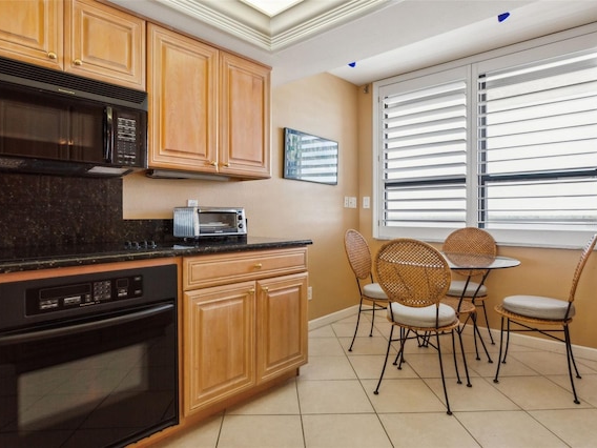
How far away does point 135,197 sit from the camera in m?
2.15

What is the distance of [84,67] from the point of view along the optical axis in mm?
1652

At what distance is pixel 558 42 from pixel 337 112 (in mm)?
1867

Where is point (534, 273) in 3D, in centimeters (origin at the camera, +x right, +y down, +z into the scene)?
(194, 41, 300)

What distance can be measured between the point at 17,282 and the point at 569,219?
350 cm

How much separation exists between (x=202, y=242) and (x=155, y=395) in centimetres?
87

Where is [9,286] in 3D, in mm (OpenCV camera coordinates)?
(-1002, 217, 1204)

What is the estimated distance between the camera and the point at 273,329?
2.15m

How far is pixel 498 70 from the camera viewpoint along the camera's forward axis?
3.16 meters

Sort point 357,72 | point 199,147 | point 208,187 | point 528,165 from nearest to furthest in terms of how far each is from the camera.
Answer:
point 199,147 → point 208,187 → point 528,165 → point 357,72

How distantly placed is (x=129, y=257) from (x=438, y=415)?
1.81 meters

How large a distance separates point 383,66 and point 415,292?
2413 mm

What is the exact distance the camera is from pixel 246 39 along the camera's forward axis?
6.97 feet

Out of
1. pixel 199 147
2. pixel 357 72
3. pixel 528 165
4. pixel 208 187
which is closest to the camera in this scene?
pixel 199 147

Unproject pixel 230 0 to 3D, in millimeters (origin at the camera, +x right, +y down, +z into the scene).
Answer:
(-385, -1261, 2000)

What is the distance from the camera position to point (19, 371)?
124cm

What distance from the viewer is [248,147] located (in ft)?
7.87

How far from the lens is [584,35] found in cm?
277

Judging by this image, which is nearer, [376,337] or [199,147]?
[199,147]

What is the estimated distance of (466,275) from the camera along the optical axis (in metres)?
3.25

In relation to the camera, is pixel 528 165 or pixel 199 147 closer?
pixel 199 147

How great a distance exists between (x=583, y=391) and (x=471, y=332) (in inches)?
41.4

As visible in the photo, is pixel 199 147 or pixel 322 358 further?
pixel 322 358
